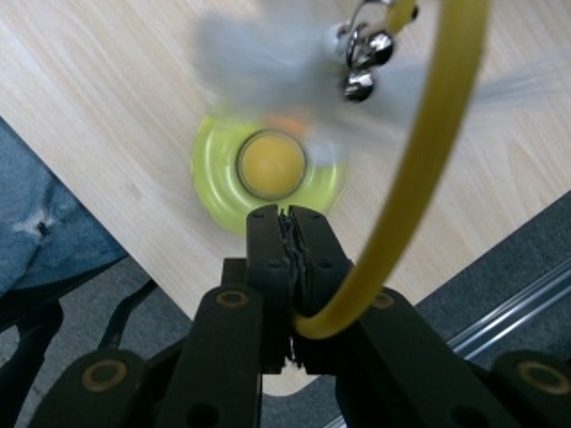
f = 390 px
1. Say which is nearer to the lens: the spot at pixel 473,109 or the spot at pixel 293,284.
spot at pixel 293,284
2. Between the spot at pixel 352,188 and the spot at pixel 520,339, which is further from where the shot was taken?
spot at pixel 520,339
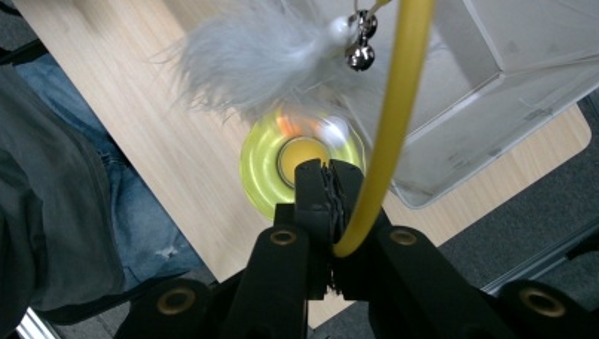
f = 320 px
3. Say which is nearer to the lens: the spot at pixel 556,257 or the spot at pixel 436,237.
spot at pixel 436,237
